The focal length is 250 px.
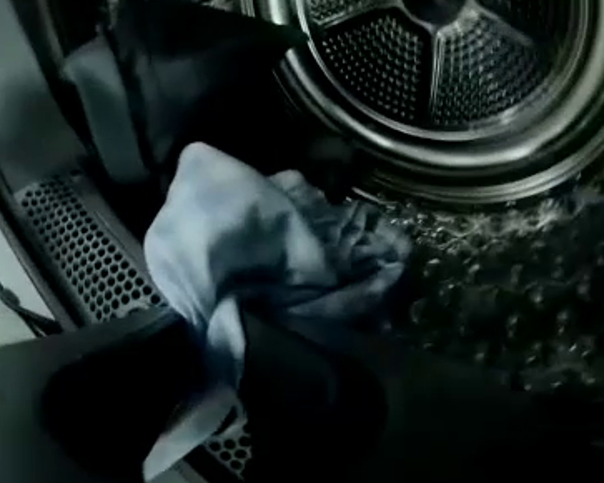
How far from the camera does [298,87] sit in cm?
38.9

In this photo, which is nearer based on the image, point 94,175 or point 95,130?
point 95,130

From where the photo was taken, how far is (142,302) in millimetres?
116

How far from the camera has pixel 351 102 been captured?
0.397 m

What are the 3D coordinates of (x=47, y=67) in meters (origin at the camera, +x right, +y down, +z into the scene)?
(-0.172, -0.119, 0.087)

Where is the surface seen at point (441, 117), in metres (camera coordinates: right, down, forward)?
(0.222, -0.172, 0.352)

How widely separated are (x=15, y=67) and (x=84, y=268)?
147mm

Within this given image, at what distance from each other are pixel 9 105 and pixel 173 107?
117mm

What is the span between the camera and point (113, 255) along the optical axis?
4.62 inches

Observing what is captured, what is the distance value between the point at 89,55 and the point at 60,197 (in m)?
0.098

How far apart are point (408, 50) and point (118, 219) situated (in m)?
0.420

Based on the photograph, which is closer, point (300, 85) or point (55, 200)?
point (55, 200)

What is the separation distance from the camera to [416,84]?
13.27 inches

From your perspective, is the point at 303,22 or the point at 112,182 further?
the point at 303,22

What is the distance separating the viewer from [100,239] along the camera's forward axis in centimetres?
11.7

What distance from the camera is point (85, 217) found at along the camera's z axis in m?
0.117

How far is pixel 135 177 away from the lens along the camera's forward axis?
141mm
